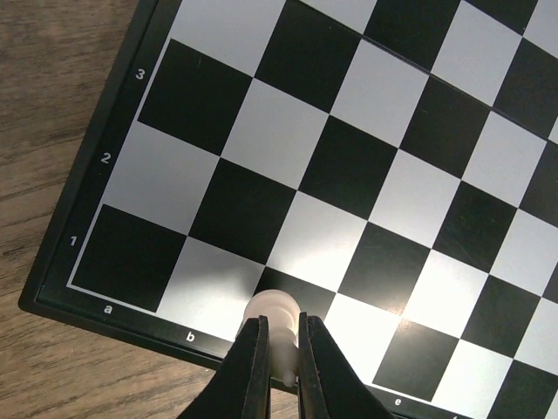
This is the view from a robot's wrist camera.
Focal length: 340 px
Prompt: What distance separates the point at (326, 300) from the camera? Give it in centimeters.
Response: 14 cm.

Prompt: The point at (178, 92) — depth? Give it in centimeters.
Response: 12 cm.

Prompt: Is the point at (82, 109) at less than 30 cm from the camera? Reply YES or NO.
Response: YES.

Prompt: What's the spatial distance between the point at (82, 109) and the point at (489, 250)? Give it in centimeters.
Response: 18 cm.

